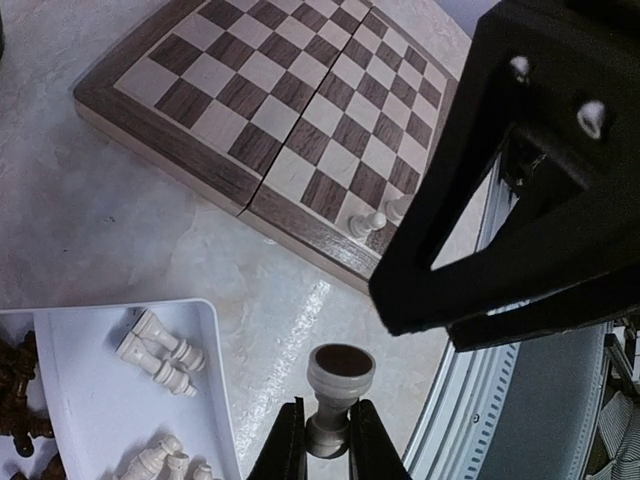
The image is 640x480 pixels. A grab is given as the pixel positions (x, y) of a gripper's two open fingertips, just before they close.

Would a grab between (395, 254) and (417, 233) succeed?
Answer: No

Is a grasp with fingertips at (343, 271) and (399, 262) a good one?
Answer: No

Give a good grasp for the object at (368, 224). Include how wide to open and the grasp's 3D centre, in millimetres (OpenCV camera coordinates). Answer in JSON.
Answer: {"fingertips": [[356, 265], [370, 190]], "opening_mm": 60, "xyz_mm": [31, -11, 255]}

